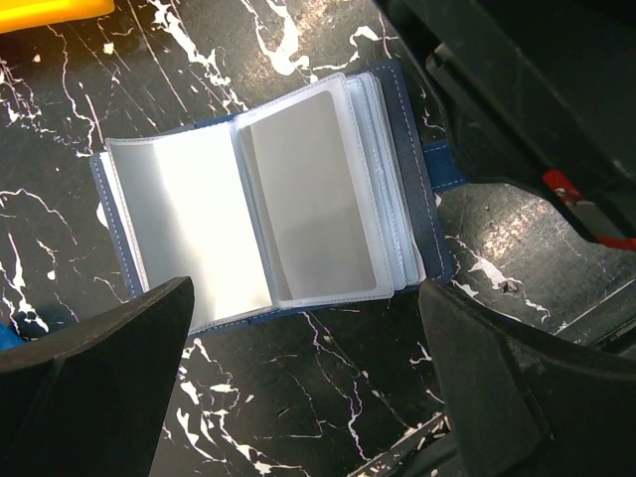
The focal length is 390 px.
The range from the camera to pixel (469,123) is 5 inches.
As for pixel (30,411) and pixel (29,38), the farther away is pixel (29,38).
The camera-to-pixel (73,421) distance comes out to 3 inches.
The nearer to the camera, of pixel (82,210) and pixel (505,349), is pixel (505,349).
